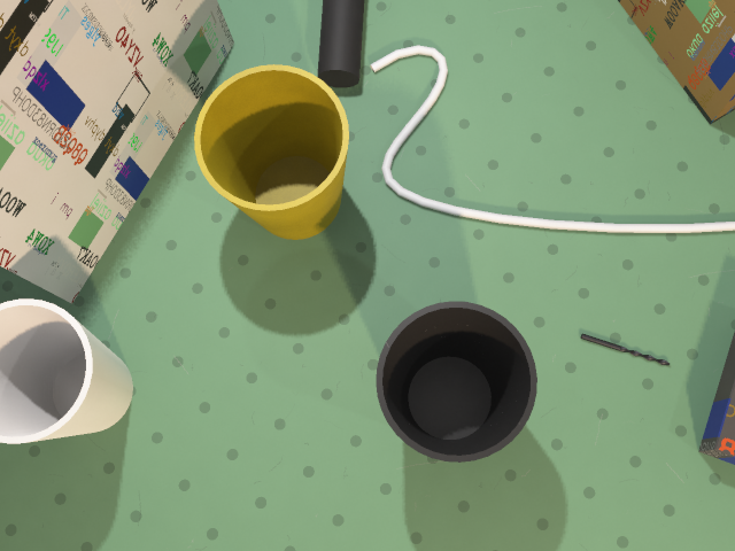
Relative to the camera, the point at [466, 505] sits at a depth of twenty inches.
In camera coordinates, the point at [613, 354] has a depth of twenty inches.
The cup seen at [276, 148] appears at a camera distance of twenty-one inches.
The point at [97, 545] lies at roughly twenty inches from the camera.
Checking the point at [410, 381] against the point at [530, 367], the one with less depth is the point at [530, 367].
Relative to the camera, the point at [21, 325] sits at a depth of eighteen inches.
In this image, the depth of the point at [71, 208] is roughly nineteen inches.
